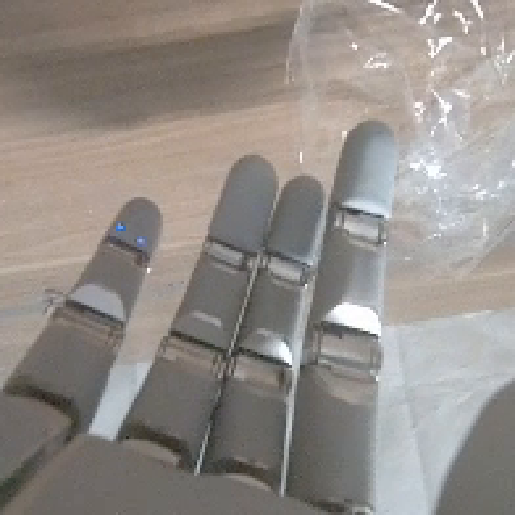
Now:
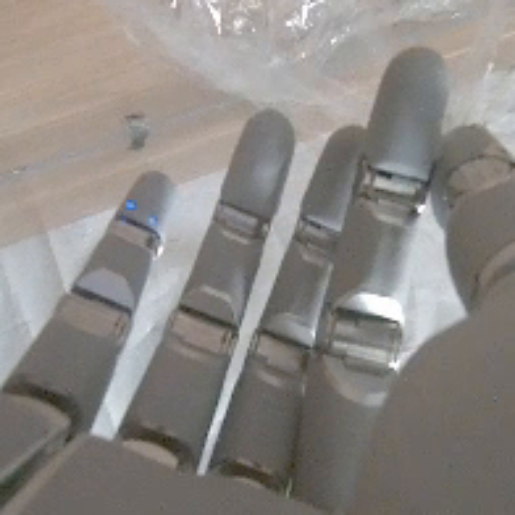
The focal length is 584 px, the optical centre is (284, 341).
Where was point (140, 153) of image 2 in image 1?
hidden
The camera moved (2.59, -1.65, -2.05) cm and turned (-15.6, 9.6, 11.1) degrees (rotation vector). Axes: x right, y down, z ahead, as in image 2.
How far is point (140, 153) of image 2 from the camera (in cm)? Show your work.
In image 1: hidden, so can't triangulate
Depth ≈ 44.8 cm
